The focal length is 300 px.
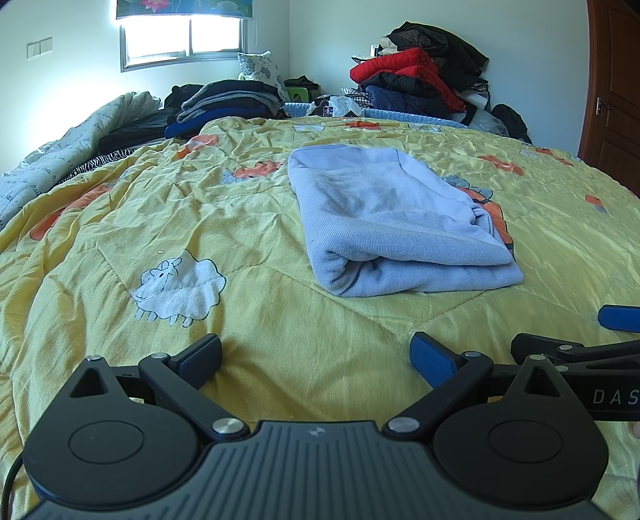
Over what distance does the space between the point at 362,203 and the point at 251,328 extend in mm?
136

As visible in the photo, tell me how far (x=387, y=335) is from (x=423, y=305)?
3.3 cm

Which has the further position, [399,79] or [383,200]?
[399,79]

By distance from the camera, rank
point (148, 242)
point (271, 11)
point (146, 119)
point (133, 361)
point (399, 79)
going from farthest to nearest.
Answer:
1. point (271, 11)
2. point (399, 79)
3. point (146, 119)
4. point (148, 242)
5. point (133, 361)

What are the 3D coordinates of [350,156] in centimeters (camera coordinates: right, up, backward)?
(4.2, 13.6, -35.0)

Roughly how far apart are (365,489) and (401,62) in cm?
182.2

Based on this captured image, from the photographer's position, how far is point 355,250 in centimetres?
15.7

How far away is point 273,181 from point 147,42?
6.664 ft

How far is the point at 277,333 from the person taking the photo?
0.152 meters

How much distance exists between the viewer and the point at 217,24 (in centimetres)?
167.1

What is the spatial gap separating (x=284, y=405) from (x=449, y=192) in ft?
0.712

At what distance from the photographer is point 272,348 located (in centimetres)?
14.5

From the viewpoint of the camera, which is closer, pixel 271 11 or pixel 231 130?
pixel 231 130

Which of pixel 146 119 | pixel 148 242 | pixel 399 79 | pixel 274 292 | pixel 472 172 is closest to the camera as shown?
pixel 274 292

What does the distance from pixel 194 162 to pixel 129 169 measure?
0.538 feet

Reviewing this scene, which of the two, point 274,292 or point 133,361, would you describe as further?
point 274,292

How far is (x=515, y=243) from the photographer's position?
23.2 centimetres

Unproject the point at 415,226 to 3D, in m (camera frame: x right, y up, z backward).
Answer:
(0.068, 0.028, -0.200)

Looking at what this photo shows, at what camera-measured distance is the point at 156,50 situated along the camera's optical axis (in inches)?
55.79

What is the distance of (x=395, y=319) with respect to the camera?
0.160 m

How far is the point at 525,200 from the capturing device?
1.034 ft

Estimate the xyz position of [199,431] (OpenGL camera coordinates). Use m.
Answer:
(-0.028, -0.039, -0.060)

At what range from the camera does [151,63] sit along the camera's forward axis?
1423 mm
